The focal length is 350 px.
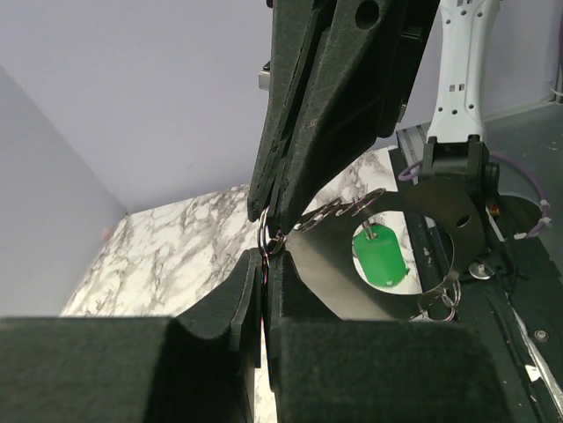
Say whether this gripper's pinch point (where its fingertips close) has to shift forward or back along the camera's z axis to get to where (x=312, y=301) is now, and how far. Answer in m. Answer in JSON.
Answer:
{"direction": "back", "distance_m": 0.059}

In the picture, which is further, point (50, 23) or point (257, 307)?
point (50, 23)

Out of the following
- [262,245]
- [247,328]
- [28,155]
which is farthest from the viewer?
[28,155]

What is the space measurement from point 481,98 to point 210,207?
58.5 centimetres

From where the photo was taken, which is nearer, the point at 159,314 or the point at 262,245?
the point at 262,245

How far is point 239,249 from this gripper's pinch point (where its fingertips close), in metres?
0.515

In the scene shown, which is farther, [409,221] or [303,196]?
[409,221]

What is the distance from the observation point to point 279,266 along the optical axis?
122 millimetres

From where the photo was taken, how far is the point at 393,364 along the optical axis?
0.032m

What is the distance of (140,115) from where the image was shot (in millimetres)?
766

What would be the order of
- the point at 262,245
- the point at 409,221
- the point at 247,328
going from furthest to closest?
1. the point at 409,221
2. the point at 262,245
3. the point at 247,328

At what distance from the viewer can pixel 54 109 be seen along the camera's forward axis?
773mm

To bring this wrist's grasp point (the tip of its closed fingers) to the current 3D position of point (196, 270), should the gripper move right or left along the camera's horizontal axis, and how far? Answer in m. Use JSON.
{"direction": "left", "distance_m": 0.160}

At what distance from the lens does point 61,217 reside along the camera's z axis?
76.9cm

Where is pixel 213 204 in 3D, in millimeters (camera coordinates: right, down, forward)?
(-167, -26, 811)

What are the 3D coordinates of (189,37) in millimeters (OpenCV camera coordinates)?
(-180, -338, 650)

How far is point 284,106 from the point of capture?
4.97 inches

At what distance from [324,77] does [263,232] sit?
6.0 cm

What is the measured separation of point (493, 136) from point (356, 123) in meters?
0.599

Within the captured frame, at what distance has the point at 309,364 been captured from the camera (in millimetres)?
32

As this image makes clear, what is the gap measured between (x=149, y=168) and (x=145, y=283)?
12.41 inches

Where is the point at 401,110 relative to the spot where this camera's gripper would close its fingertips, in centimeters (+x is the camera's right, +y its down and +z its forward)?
(6.4, -7.0, 2.0)

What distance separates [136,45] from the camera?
2.187 feet

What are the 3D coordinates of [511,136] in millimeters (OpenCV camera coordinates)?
(408, -143, 612)

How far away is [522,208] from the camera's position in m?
0.493

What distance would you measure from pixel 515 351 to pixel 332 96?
38.3 cm

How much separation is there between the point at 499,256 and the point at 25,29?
912 mm
